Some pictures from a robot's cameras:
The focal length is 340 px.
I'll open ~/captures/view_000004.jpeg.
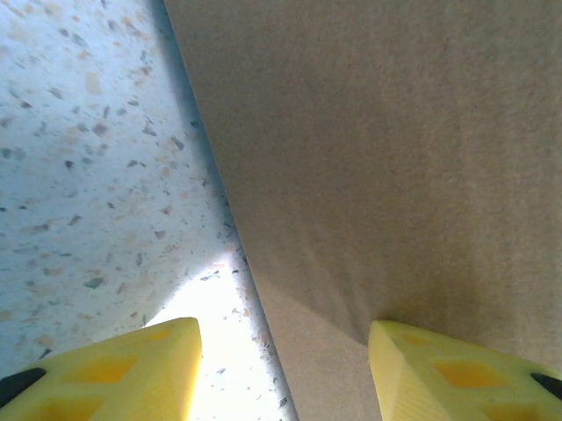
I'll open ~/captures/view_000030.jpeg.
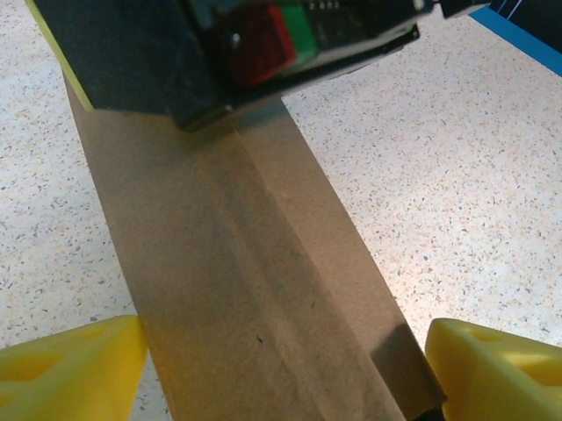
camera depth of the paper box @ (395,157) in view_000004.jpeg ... 73 mm
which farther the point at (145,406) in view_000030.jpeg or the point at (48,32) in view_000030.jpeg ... the point at (145,406) in view_000030.jpeg
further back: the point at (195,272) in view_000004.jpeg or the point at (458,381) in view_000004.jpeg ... the point at (195,272) in view_000004.jpeg
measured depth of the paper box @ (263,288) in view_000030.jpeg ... 84 mm
